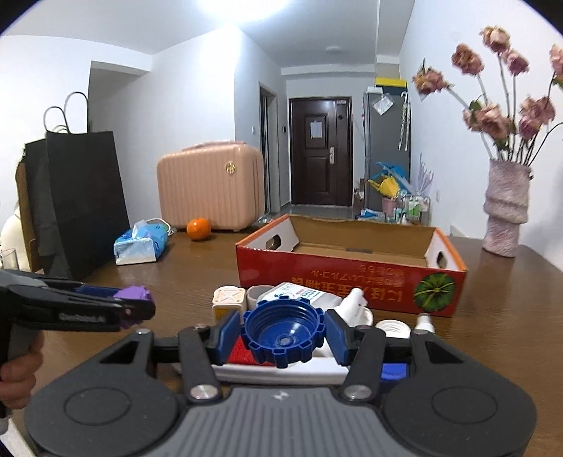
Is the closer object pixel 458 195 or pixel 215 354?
pixel 215 354

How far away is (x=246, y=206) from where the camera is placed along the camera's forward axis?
0.670 meters

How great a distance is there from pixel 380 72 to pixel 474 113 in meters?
3.532

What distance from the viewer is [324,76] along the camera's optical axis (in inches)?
157.79

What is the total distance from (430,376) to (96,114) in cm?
492.8

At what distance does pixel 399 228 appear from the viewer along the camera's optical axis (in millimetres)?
495

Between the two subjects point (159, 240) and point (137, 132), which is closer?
point (159, 240)

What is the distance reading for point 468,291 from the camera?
36.0 cm

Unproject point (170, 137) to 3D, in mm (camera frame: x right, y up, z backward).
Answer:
(-1422, 1484, -2880)

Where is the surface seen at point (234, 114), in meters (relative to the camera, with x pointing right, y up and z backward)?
(-0.544, 1.576, -2.635)

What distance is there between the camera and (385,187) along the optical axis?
2563 mm

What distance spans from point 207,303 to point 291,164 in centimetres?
480.9

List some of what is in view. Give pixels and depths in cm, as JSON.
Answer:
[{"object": "open red cardboard box", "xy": [348, 281], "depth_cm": 33.6}, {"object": "blue gear-shaped cap", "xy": [283, 329], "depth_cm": 13.7}]

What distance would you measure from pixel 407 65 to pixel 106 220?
129.42 inches

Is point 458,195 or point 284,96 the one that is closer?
point 458,195

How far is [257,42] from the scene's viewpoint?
279.4 cm

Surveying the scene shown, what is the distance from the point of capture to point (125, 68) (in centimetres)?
231.3

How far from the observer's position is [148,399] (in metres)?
0.048
